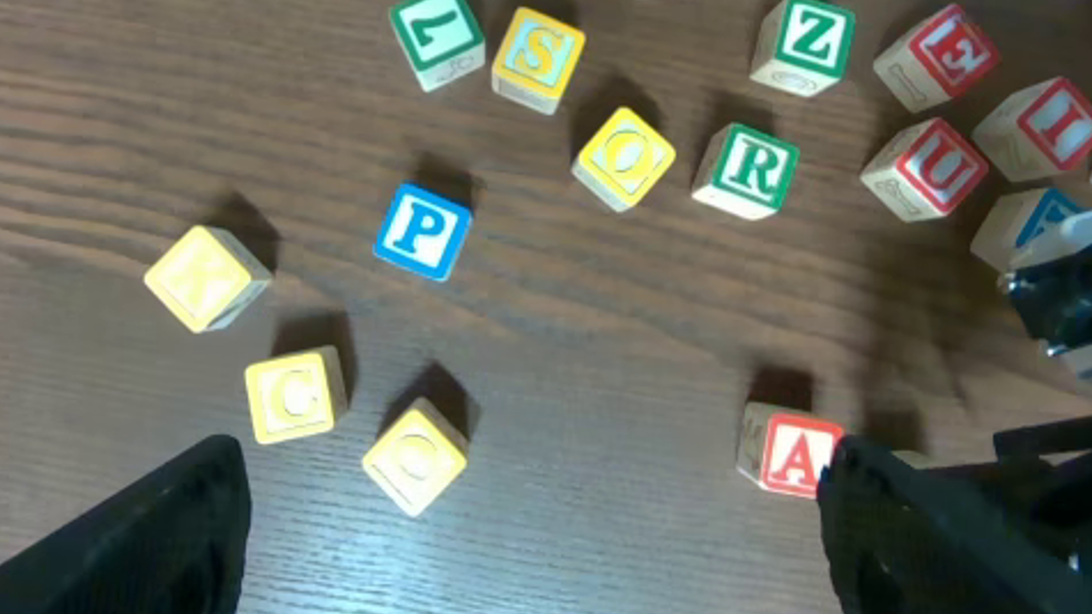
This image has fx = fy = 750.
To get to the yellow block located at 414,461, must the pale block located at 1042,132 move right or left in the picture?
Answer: left
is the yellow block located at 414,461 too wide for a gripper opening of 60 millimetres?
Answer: no
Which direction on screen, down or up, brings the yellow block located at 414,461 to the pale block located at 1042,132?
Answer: up
